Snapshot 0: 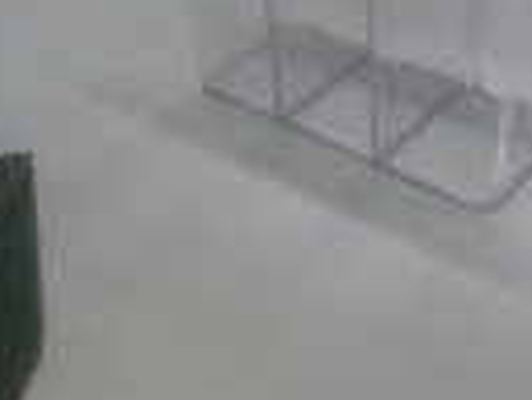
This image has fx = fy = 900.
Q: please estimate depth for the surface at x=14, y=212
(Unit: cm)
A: 9.1
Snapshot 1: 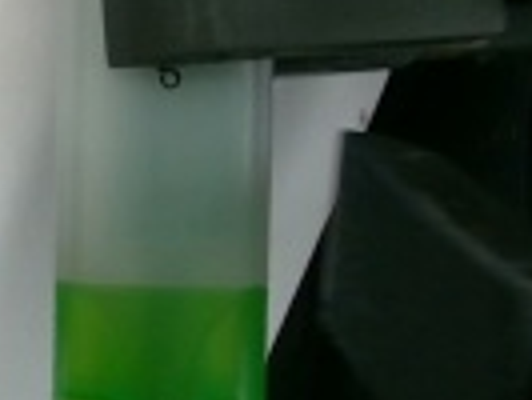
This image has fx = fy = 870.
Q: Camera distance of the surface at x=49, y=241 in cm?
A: 17.9
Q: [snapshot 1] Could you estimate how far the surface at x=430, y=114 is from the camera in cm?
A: 22.7
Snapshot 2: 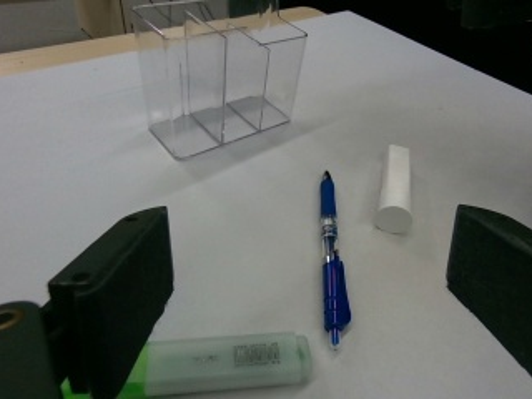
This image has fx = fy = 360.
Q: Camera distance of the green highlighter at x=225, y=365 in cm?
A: 17.3
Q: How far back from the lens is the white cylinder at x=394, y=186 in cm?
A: 27.1
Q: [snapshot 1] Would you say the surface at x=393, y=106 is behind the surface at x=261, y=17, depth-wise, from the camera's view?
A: yes
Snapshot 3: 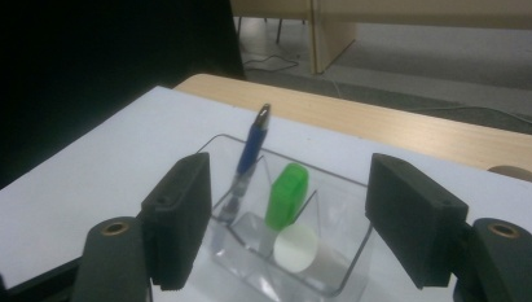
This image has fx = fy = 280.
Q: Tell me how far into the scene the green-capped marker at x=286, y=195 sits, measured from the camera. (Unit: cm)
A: 14.7
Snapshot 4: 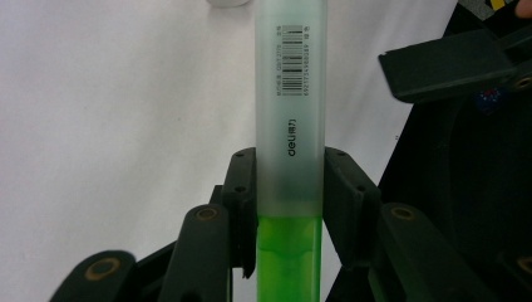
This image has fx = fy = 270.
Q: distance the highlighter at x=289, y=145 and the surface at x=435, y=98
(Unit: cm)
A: 6.8
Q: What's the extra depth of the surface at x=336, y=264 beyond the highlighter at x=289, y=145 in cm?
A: 11.3
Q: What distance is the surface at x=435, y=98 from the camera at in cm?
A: 10.6
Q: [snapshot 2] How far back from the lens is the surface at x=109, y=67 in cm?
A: 39.6
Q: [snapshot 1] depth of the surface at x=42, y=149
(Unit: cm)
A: 17.5
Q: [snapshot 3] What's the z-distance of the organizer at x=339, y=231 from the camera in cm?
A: 18.5
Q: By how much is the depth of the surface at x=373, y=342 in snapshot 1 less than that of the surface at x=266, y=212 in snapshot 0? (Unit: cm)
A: 19.0
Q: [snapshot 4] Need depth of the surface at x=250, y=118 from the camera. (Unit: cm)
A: 17.1
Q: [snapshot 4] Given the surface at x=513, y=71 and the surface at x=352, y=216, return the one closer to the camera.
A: surface at x=352, y=216
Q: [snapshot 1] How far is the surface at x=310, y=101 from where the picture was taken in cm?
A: 20.3
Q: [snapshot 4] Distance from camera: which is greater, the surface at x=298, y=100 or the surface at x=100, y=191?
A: surface at x=100, y=191
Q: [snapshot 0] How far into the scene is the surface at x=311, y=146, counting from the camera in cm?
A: 31.0
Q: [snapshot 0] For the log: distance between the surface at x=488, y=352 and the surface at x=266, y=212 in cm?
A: 8.4
